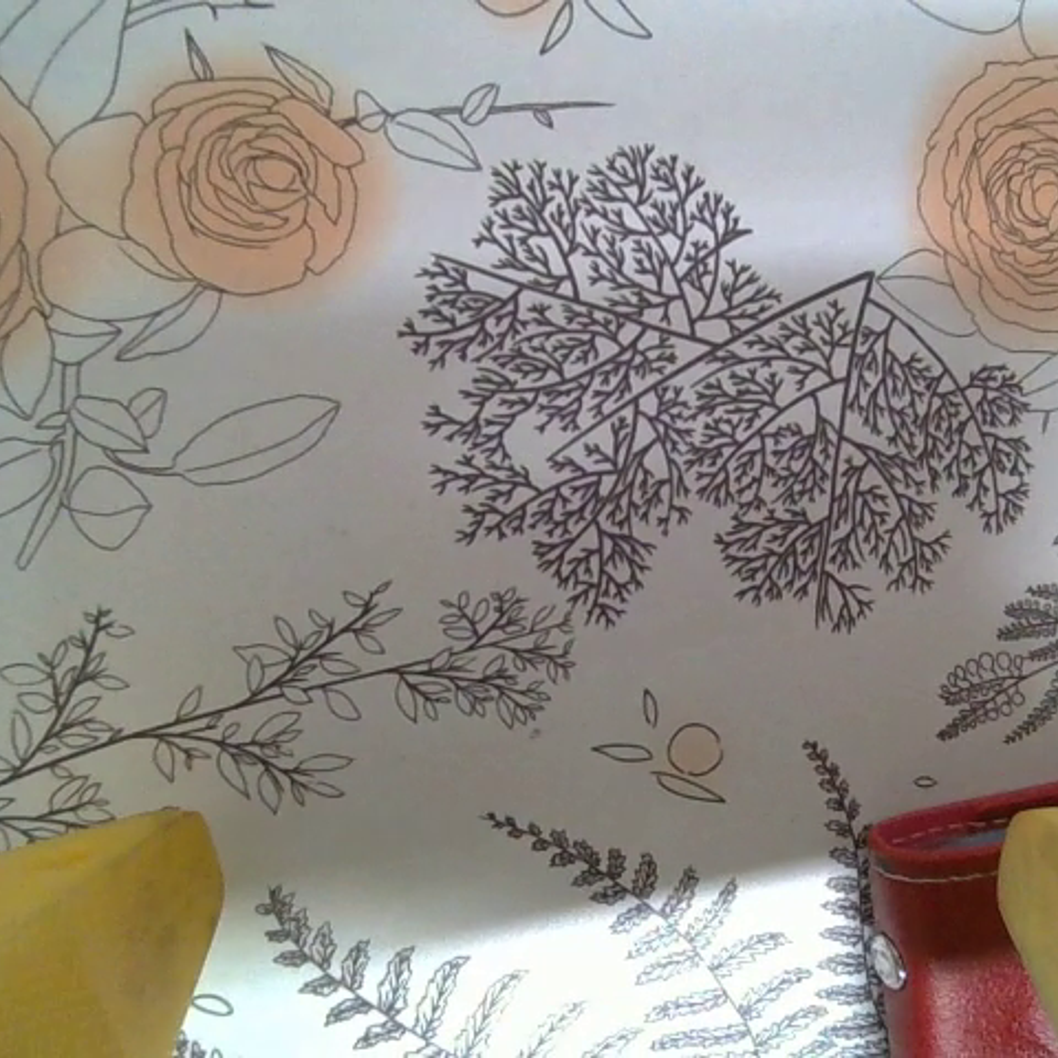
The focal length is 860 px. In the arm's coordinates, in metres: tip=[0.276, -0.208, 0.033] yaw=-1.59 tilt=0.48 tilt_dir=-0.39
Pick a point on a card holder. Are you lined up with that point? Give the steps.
Card holder: pixel (962, 1003)
Going straight down, the gripper lands at: (613, 791)
Error right in the picture ≈ 0.044 m
Error up in the picture ≈ -0.027 m
Picture right, in the arm's axes = (cos(yaw), sin(yaw)) = (cos(-1.59), sin(-1.59)) = (-0.019, -1.000)
Picture up, in the arm's axes = (-sin(yaw), cos(yaw)) = (1.000, -0.019)
Move = error right * picture right + error up * picture up = 0.044 * (-0.019, -1.000) + (-0.027) * (1.000, -0.019) = (-0.028, -0.043) m
Goal = tip + move = (0.276, -0.208) + (-0.028, -0.043) = (0.248, -0.251) m
Distance to move = sqrt((-0.028)^2 + (-0.043)^2) = 0.051 m
Lined up (within 0.02 m)? 0.051 >= 0.02, so no
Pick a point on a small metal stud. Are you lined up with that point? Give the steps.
Small metal stud: pixel (889, 968)
Going straight down, the gripper lands at: (613, 791)
Error right in the picture ≈ 0.036 m
Error up in the picture ≈ -0.025 m
Picture right, in the arm's axes = (cos(yaw), sin(yaw)) = (cos(-1.59), sin(-1.59)) = (-0.019, -1.000)
Picture up, in the arm's axes = (-sin(yaw), cos(yaw)) = (1.000, -0.019)
Move = error right * picture right + error up * picture up = 0.036 * (-0.019, -1.000) + (-0.025) * (1.000, -0.019) = (-0.026, -0.036) m
Goal = tip + move = (0.276, -0.208) + (-0.026, -0.036) = (0.250, -0.244) m
Distance to move = sqrt((-0.026)^2 + (-0.036)^2) = 0.044 m
Lined up (within 0.02 m)? 0.044 >= 0.02, so no
